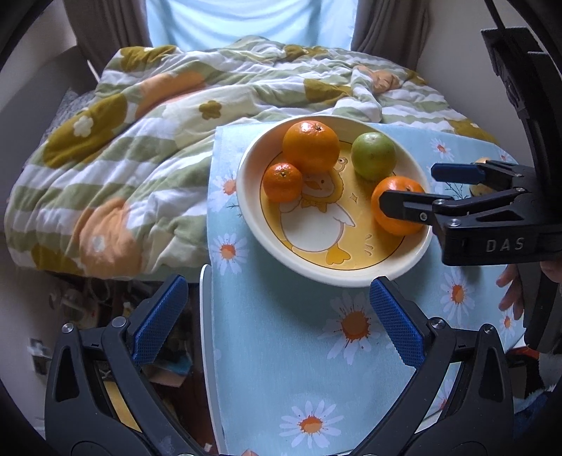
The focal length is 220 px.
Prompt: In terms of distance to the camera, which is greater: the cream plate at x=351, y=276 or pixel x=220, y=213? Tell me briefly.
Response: pixel x=220, y=213

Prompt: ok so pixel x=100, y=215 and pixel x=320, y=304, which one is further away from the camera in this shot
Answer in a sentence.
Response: Pixel x=100, y=215, it's more distant.

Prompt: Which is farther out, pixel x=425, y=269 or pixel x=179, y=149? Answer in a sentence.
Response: Pixel x=179, y=149 is the farther one.

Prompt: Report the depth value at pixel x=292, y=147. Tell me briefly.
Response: Estimated at 19.6 cm.

